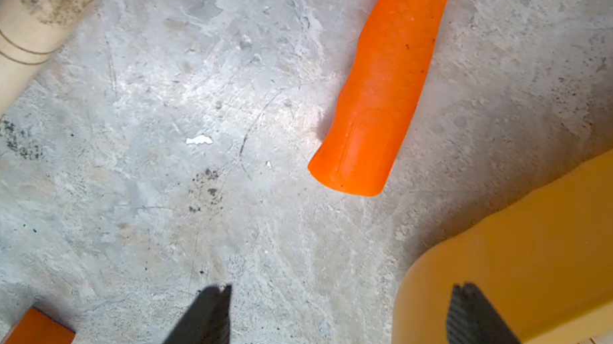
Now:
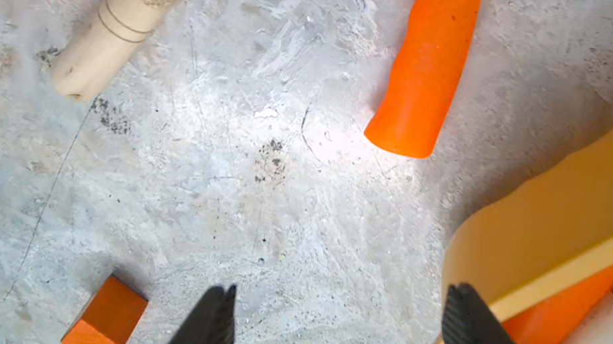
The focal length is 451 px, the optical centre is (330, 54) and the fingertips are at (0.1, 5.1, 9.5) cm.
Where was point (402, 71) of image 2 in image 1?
[350, 104]
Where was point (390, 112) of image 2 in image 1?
[335, 147]
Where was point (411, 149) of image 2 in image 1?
[359, 187]
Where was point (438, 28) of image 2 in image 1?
[390, 58]
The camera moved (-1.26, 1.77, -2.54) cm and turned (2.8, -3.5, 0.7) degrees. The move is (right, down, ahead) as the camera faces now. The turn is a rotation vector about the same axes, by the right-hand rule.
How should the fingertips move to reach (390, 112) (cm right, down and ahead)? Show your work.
Same point in image 1: (335, 147)
Lens distortion: small
Without the rotation = (335, 147) rotated by (-2.8, 3.5, -0.7) degrees = (364, 170)
Disparity in y = 170 - 112 = 58 px
Pixels from centre = 170 - 54 = 116 px
Depth = (focal length * move down - pixels from centre * move ahead) / disparity = (451 * 1.77 - 116 * (-2.54)) / 58 = (798.27 - (-294.64)) / 58 = 1092.91 / 58 = 18.8 cm
Right of the camera = (x - centre x) * depth / focal length = (390 - 330) * 18.8 / 451 = 2.5 cm
Down from the camera = (y - centre y) * depth / focal length = (112 - 54) * 18.8 / 451 = 2.4 cm
Offset = (right, down, depth) - fingertips = (2.5, 2.4, 18.8) - (0.1, 5.1, 9.5) = (2.4, -2.7, 9.3) cm
Between the fingers? no
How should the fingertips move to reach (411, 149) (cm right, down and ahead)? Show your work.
Same point in image 1: (359, 187)
Lens distortion: small
Without the rotation = (359, 187) rotated by (-2.8, 3.5, -0.7) degrees = (389, 212)
Disparity in y = 212 - 149 = 63 px
Pixels from centre = 212 - 54 = 158 px
Depth = (focal length * move down - pixels from centre * move ahead) / disparity = (451 * 1.77 - 158 * (-2.54)) / 63 = (798.27 - (-401.32)) / 63 = 1199.59 / 63 = 19.0 cm
Right of the camera ~ 3.4 cm
Down from the camera ~ 3.8 cm
Offset = (right, down, depth) - fingertips = (3.4, 3.8, 19.0) - (0.1, 5.1, 9.5) = (3.3, -1.3, 9.5) cm
Between the fingers? no
